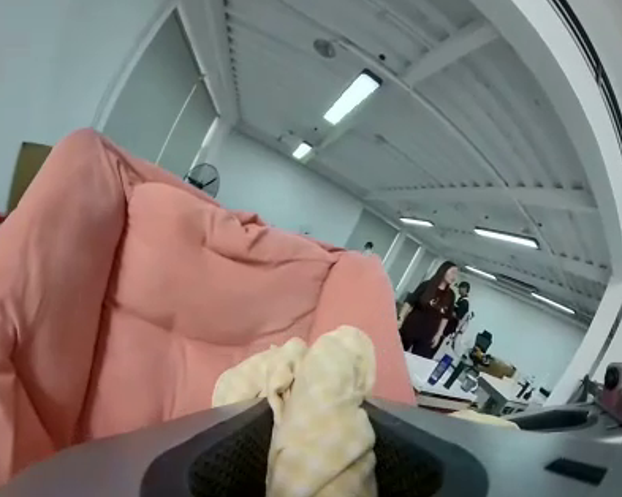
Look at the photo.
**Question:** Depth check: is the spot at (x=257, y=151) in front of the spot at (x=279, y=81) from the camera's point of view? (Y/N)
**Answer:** N

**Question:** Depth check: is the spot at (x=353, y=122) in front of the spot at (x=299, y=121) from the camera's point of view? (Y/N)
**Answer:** Y

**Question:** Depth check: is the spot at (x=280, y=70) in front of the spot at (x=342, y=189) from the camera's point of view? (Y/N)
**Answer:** Y

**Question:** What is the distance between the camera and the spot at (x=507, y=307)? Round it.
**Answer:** 15ft

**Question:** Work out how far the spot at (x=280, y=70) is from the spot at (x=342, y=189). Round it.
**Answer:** 9ft

